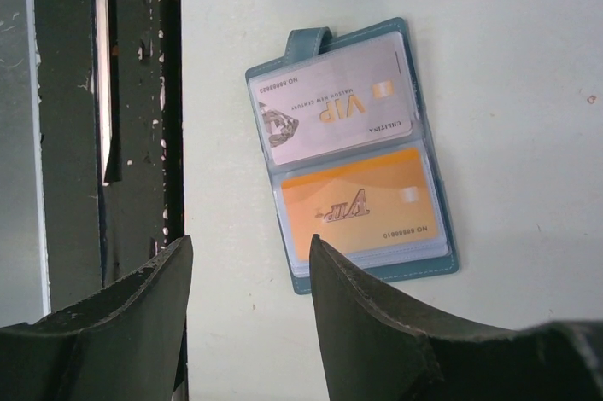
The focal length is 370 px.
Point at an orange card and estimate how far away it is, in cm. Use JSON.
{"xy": [360, 202], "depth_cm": 22.6}
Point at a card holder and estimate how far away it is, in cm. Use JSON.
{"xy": [344, 132], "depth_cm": 22.6}
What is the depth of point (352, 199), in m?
0.23
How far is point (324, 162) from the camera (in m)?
0.23
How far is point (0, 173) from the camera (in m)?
0.33
